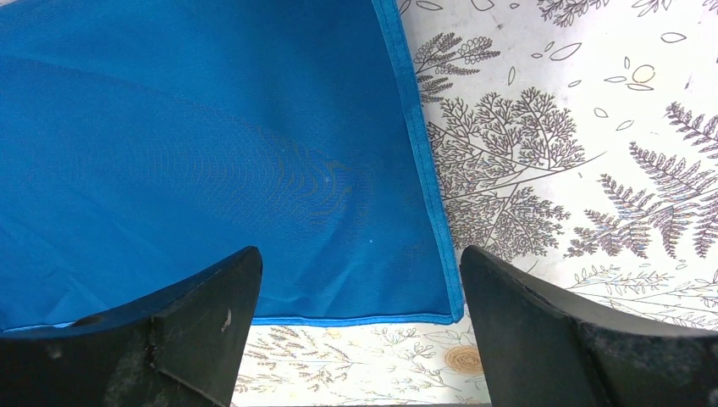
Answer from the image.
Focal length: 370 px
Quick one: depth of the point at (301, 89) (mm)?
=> 171 mm.
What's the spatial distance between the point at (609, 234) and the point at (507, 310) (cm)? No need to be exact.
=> 13 cm.
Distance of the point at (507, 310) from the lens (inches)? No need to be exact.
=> 4 in.
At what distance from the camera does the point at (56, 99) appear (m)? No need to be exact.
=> 0.20 m.
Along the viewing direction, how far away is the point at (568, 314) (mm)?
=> 77 mm.
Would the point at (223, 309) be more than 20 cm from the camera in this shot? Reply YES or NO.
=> NO.
